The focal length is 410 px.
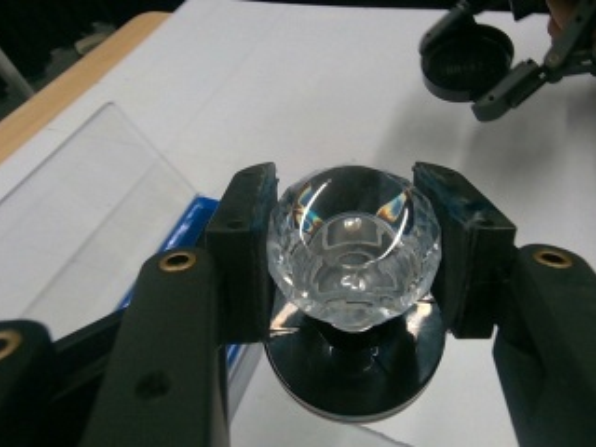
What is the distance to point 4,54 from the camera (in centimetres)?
164.6

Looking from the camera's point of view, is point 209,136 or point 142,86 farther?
point 142,86

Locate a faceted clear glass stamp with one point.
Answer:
(352, 250)

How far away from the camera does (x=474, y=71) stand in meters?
0.237

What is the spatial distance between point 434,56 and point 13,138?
1.415 feet

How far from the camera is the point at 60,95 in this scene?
0.483 meters

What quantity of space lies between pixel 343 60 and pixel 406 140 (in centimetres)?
13.9

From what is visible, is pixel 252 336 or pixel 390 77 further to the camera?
pixel 390 77

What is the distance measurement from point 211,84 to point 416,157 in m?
0.230

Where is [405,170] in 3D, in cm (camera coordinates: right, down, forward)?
(8.1, -4.0, 30.1)

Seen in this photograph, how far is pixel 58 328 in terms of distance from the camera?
0.266 metres

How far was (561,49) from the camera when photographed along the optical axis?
212 mm

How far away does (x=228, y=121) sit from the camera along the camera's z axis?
1.235 ft

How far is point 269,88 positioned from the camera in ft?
1.310

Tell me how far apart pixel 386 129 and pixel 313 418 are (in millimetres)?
229

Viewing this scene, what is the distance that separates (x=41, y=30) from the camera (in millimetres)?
1839

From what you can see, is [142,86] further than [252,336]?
Yes

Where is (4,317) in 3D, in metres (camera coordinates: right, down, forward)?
(-0.148, 0.048, 0.213)
